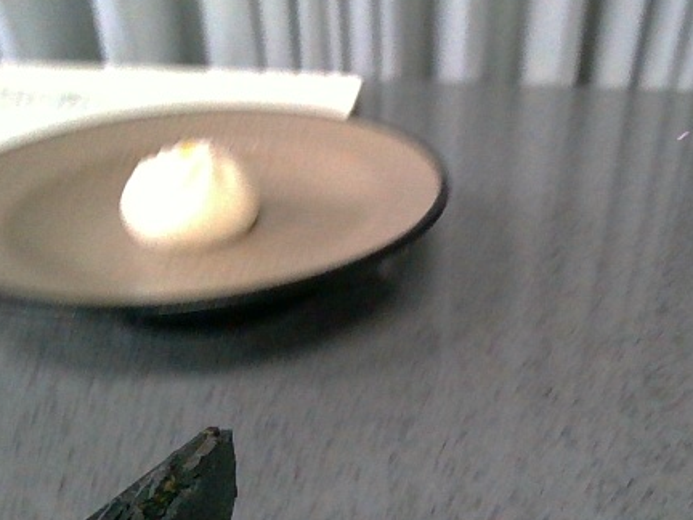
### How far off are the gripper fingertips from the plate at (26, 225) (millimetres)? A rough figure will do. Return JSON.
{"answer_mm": 268}

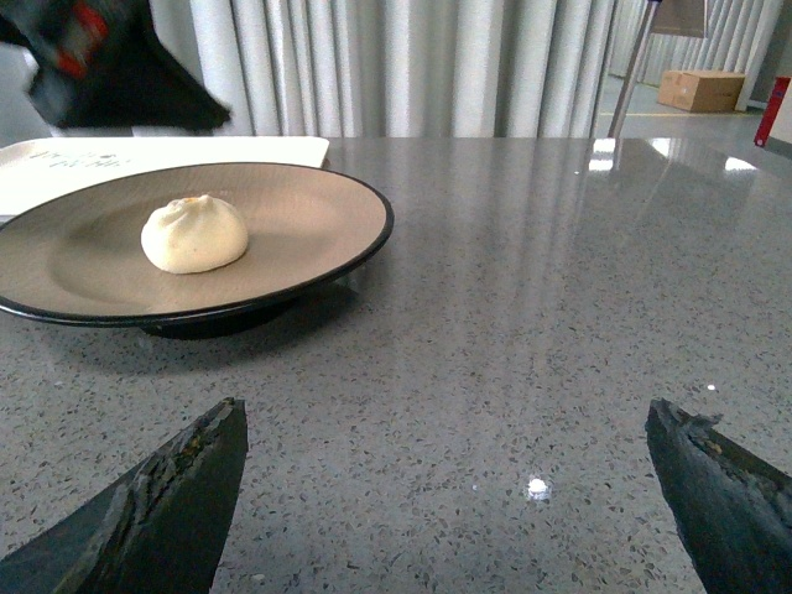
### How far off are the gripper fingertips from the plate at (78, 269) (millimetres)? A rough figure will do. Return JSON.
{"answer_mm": 262}

